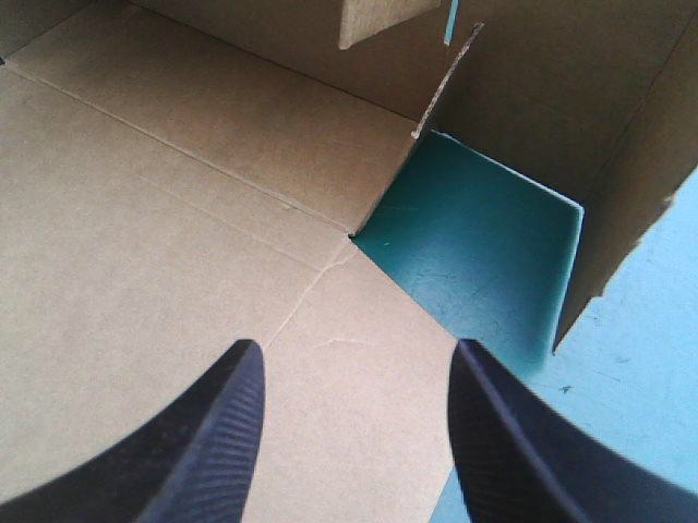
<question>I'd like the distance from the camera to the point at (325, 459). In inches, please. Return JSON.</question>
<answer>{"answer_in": 9}</answer>
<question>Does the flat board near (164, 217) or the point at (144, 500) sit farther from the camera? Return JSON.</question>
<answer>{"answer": "flat board near (164, 217)"}</answer>
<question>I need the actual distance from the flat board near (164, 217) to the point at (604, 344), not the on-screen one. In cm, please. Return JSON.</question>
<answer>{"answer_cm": 24}</answer>
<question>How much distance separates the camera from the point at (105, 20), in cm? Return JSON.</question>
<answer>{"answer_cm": 39}</answer>
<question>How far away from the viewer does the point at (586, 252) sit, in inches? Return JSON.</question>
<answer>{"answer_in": 11}</answer>
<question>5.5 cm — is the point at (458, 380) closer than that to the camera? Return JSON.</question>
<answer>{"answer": false}</answer>
